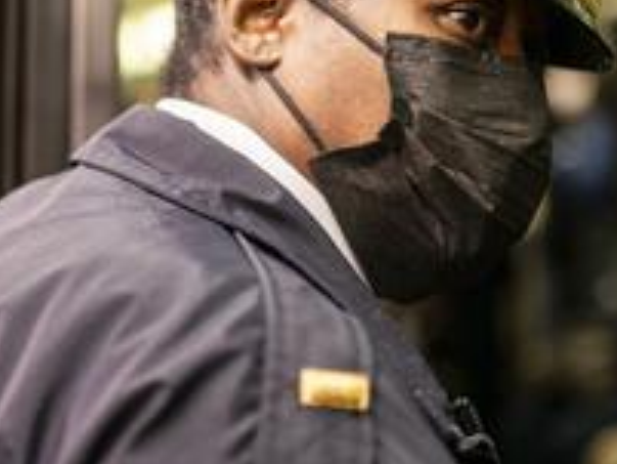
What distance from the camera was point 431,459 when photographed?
90 centimetres

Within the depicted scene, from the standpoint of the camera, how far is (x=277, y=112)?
1.10 m

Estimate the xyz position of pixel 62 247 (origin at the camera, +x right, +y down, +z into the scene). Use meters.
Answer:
(-0.14, 0.01, 0.94)

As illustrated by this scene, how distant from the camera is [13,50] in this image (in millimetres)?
1766

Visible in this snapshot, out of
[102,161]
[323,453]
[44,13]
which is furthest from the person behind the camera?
[44,13]

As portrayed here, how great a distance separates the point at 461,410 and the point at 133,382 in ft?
1.03

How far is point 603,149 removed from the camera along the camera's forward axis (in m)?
5.99

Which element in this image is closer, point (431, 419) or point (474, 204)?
point (431, 419)

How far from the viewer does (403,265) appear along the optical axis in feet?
3.79

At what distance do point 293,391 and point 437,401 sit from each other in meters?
0.17

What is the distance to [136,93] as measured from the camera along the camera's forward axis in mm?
2280

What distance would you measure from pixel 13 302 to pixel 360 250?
0.98 ft

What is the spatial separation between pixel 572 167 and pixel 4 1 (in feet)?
14.4

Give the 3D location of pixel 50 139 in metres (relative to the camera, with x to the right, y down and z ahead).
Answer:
(-0.28, -0.10, 1.76)

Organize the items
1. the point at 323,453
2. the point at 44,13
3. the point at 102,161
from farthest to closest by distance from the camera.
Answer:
the point at 44,13, the point at 102,161, the point at 323,453

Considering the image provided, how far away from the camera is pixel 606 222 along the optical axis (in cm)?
618

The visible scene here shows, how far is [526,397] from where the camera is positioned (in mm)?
5696

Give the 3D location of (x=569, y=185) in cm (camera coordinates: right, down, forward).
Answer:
(97, -17, 602)

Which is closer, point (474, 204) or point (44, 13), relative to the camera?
point (474, 204)

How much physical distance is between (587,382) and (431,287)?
505cm

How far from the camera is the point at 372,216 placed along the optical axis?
44.0 inches

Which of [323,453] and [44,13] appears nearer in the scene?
[323,453]

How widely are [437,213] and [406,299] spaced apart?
92 millimetres
